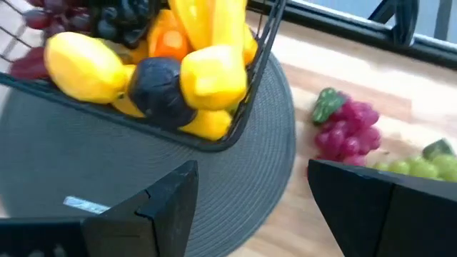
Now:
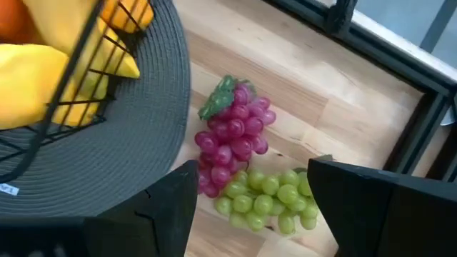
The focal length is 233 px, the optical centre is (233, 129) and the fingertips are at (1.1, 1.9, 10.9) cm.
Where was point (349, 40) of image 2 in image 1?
[416, 49]
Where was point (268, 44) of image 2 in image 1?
[345, 64]
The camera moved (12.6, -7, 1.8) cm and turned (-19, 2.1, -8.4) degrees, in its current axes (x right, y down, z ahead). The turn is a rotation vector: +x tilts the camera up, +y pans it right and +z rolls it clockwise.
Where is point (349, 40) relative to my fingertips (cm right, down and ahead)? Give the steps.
In image 1: (416, 49)
Lens distortion: small
With the camera's turn undone = (416, 49) rotated by (19, -2.1, 8.4) degrees = (449, -14)
Shift in x = 449 - 349 = 100 px
Pixels from centre = 449 - 233 = 216 px
Depth = (focal length * move right - pixels from centre * move ahead) / shift = (233 * 12.6 - 216 * 1.8) / 100 = (2935.8 - 388.8) / 100 = 2547 / 100 = 25.5 cm
Right of the camera = (x - centre x) * depth / focal length = (349 - 233) * 25.5 / 233 = 12.7 cm
Down from the camera = (y - centre y) * depth / focal length = (40 - 129) * 25.5 / 233 = -9.7 cm
Offset = (right, down, depth) - fingertips = (12.7, -9.7, 25.5) - (1.1, 1.9, 10.9) = (11.6, -11.6, 14.6) cm
Between the fingers? no
